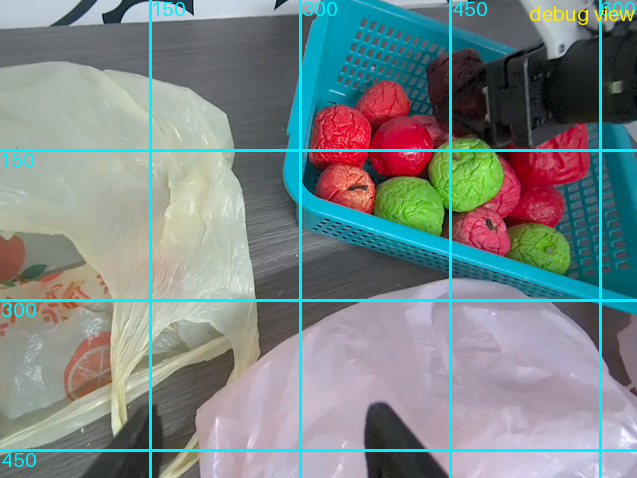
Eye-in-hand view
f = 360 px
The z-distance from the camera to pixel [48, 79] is 24 cm.
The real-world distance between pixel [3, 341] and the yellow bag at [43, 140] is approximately 14 cm.
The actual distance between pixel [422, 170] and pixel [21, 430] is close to 41 cm.
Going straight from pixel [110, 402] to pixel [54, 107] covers 21 cm.
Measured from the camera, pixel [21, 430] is 22 cm away.
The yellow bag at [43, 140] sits 20 cm from the camera.
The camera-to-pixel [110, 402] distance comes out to 25 cm.
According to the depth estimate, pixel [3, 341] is 23 cm from the camera.
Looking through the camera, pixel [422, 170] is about 40 cm away.
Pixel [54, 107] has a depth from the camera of 23 cm.
